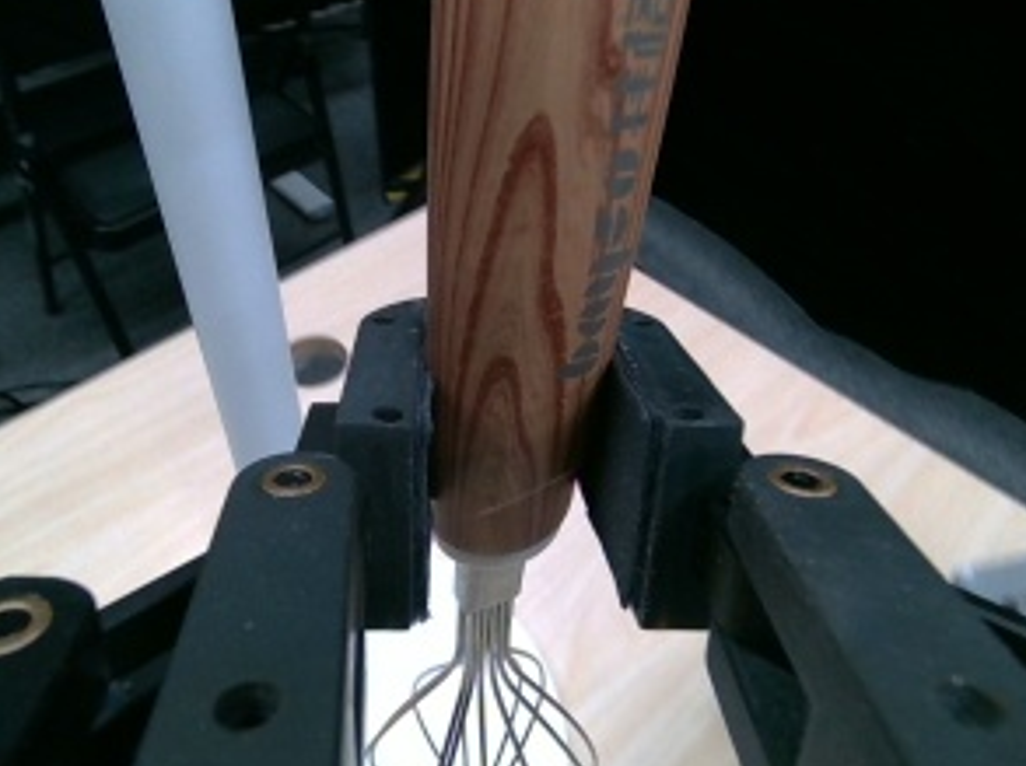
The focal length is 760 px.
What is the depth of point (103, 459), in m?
0.464
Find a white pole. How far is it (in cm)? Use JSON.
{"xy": [250, 341], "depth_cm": 16.0}
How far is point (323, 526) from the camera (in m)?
0.068
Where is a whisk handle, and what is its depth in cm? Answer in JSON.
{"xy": [558, 19], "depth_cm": 6.6}
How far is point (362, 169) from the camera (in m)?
1.879
